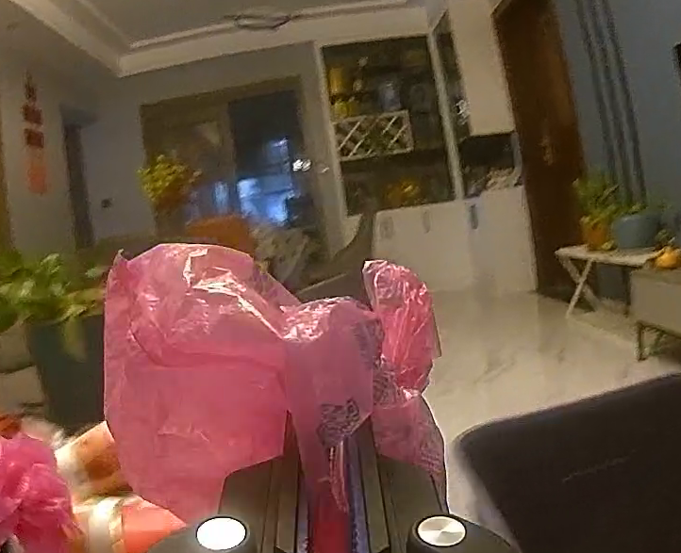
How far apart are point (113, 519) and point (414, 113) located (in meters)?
5.169

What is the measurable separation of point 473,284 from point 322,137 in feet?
6.155

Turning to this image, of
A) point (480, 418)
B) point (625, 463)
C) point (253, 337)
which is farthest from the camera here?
point (480, 418)

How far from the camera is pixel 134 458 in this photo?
0.409ft

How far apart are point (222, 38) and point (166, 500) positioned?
17.727 feet

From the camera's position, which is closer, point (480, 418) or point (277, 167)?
point (480, 418)

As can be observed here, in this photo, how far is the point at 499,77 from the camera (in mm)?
4475

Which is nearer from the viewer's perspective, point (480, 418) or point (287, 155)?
point (480, 418)

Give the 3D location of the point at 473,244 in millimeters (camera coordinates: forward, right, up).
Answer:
(5025, 1159, 281)

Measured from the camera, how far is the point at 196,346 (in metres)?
0.114

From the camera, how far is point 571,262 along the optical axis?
3301 millimetres

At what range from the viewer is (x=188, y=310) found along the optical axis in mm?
118

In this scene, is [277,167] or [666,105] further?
[277,167]

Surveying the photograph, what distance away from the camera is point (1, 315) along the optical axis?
697mm

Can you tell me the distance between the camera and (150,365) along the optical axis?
0.392 feet

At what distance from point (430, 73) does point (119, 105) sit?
9.634 ft

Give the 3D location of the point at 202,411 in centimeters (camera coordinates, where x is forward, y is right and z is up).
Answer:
(11.2, -2.8, -2.7)

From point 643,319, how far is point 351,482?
240.6cm

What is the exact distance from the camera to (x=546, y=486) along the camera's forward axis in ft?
1.326

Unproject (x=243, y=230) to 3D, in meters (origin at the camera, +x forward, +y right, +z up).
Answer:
(3.392, -0.566, 0.271)

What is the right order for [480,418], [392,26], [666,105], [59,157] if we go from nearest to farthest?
1. [480,418]
2. [666,105]
3. [59,157]
4. [392,26]

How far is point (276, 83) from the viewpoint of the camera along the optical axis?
5.146 meters
